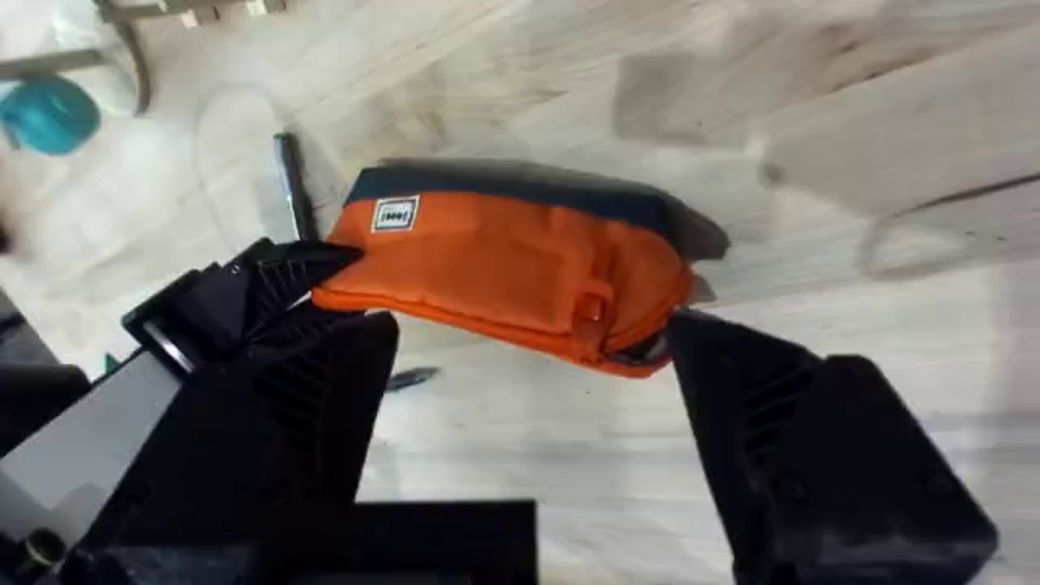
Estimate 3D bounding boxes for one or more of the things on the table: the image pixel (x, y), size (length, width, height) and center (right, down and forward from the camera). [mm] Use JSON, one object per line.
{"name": "orange pencil case", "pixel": [592, 278], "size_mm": [214, 61, 96], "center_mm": [-18, -25, 319]}

